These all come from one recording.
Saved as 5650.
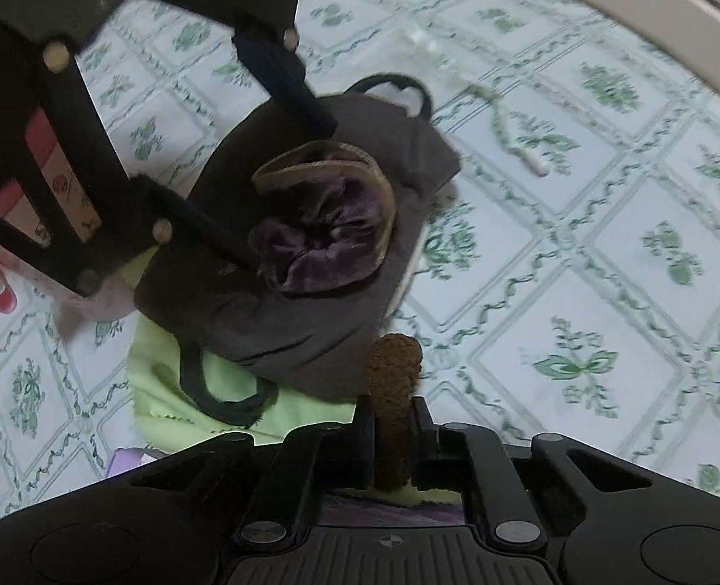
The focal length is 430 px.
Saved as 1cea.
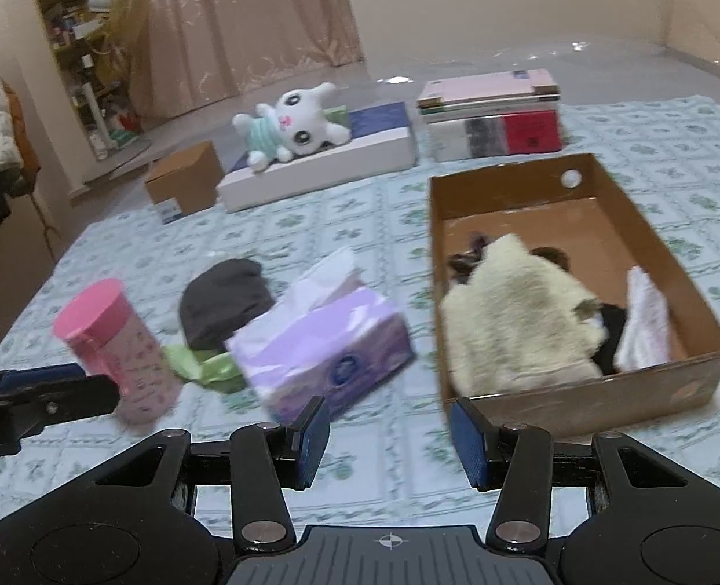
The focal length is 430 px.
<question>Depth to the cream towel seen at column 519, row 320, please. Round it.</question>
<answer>0.28 m</answer>
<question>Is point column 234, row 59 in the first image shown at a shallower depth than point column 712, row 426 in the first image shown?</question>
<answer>No</answer>
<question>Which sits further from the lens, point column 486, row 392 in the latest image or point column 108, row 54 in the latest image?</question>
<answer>Point column 108, row 54 in the latest image</answer>
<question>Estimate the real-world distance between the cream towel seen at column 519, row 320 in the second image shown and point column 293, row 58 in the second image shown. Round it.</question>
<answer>2.20 m</answer>
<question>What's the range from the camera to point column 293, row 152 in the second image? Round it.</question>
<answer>0.73 m</answer>
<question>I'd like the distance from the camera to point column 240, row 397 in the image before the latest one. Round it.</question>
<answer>0.18 m</answer>
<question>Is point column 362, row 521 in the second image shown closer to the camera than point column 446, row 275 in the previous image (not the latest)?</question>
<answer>No</answer>
